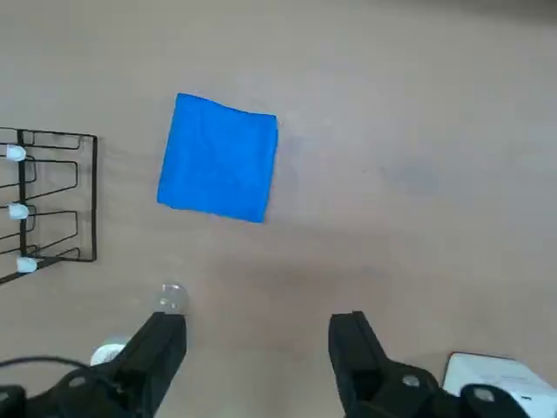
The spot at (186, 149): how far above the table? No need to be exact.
Its height is 3 centimetres.

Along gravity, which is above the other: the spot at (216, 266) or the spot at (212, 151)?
The spot at (212, 151) is higher.

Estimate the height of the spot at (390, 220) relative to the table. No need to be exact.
It's 0 centimetres up.

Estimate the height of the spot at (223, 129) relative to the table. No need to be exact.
Its height is 2 centimetres.

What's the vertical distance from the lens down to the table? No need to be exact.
The camera is at 60 centimetres.

